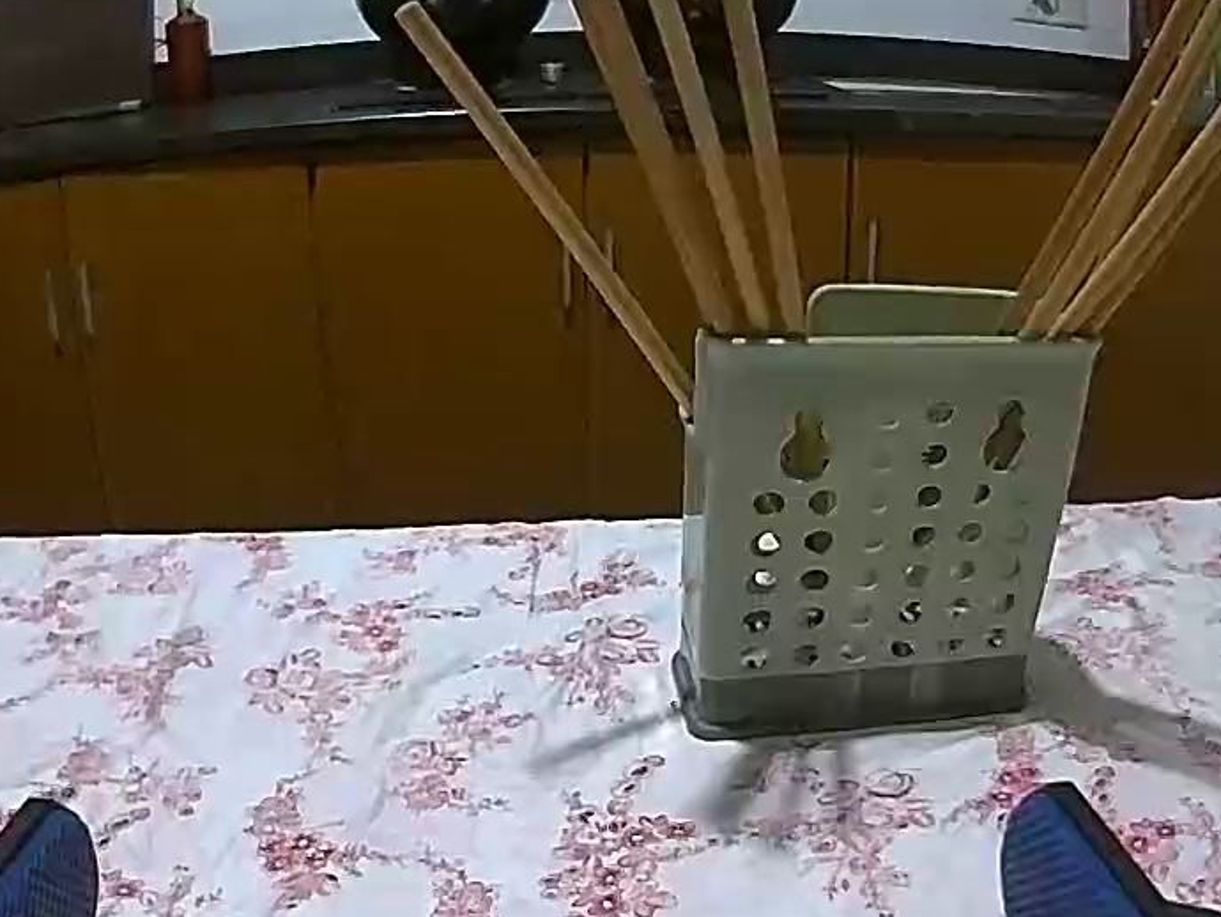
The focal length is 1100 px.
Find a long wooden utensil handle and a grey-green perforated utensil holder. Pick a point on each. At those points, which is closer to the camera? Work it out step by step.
Long wooden utensil handle: at (607, 36), depth ≈ 25.8 cm
Grey-green perforated utensil holder: at (873, 477), depth ≈ 33.8 cm
Compare the depths: 25.8 < 33.8
Answer: long wooden utensil handle
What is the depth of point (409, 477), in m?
1.641
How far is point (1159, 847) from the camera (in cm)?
30.1
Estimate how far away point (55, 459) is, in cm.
160.8
